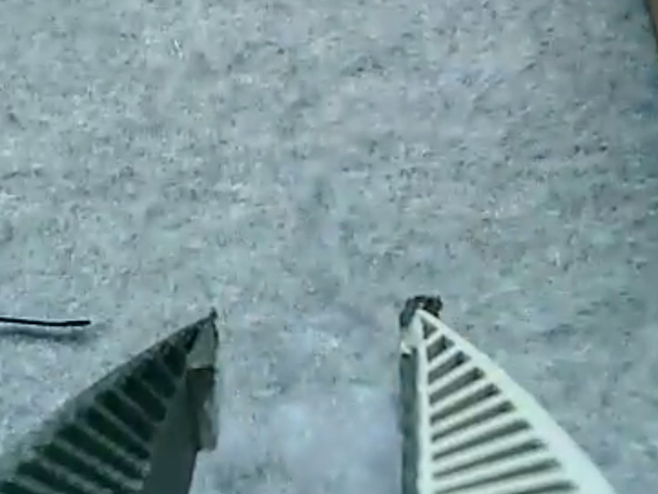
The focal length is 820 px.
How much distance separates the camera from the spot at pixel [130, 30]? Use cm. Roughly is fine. 23 centimeters.
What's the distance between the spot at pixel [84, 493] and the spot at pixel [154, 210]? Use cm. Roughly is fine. Around 12 centimeters.
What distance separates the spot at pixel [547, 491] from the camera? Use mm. About 94 millimeters from the camera.
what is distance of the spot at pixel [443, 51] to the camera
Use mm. Estimated at 218 millimeters.
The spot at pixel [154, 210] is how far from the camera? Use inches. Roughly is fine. I'd estimate 8 inches.
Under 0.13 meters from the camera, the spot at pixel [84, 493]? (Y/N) Y
